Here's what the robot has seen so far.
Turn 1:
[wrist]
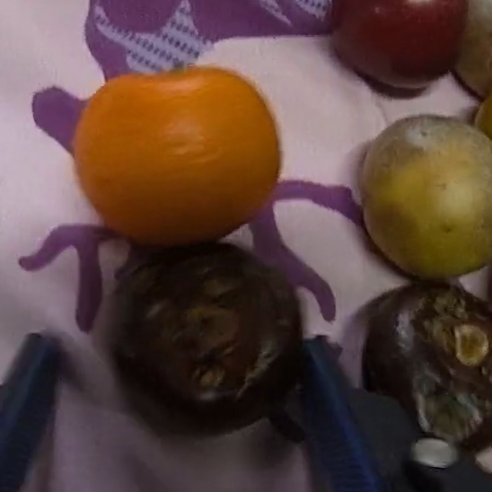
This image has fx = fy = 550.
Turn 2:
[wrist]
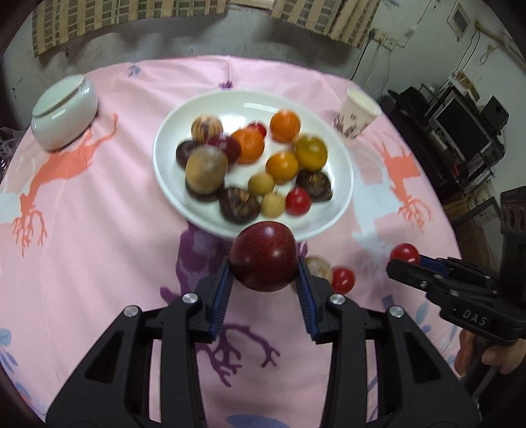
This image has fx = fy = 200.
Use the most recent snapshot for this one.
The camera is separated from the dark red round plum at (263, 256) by 10 cm.
